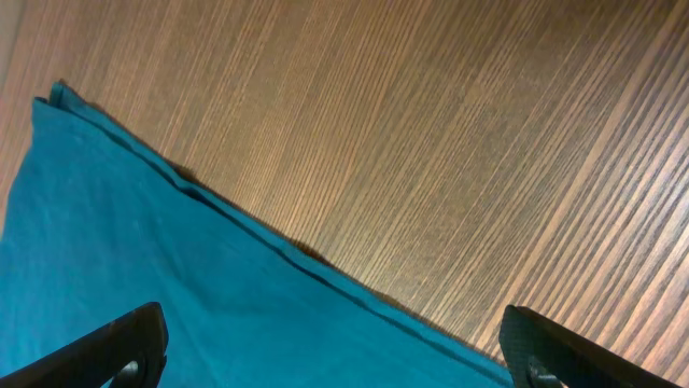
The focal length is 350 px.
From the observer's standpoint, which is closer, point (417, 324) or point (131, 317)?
point (131, 317)

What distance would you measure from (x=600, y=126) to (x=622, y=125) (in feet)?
0.03

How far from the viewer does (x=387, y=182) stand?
0.23 m

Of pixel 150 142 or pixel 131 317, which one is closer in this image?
pixel 131 317

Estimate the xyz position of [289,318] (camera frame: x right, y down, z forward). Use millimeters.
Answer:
(-38, 92, 254)

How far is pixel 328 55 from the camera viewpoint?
24.1cm

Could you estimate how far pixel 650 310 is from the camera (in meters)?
0.19

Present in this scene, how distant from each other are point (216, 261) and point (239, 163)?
0.260ft

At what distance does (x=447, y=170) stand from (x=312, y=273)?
0.12 m

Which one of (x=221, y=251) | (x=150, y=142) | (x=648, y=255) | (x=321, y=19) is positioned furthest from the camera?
(x=150, y=142)

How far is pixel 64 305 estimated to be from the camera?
332 millimetres

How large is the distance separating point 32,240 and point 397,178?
368 millimetres

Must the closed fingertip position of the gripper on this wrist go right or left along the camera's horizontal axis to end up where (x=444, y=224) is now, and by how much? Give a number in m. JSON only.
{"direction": "right", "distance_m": 0.065}

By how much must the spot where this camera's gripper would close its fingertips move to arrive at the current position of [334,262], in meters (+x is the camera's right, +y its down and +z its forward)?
(-0.005, 0.014, 0.148)

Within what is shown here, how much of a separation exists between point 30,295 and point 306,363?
30.4cm

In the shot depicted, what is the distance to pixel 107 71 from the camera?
30.9cm

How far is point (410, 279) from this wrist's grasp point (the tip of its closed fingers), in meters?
0.14

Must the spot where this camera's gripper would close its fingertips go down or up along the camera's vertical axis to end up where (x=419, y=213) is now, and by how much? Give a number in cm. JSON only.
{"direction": "up", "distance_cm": 2.1}

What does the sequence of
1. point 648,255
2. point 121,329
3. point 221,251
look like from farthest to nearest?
point 221,251 → point 648,255 → point 121,329

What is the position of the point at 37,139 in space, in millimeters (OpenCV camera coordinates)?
(-298, -52, 339)

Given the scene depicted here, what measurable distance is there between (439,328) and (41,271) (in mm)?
378

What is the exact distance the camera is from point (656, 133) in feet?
0.60

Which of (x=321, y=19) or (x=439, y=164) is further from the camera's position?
(x=321, y=19)

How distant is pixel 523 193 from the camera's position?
0.669ft

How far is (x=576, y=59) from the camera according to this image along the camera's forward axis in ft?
0.64

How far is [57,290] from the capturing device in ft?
1.10

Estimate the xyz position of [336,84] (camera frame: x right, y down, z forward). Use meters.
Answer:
(-0.003, -0.074, 0.240)
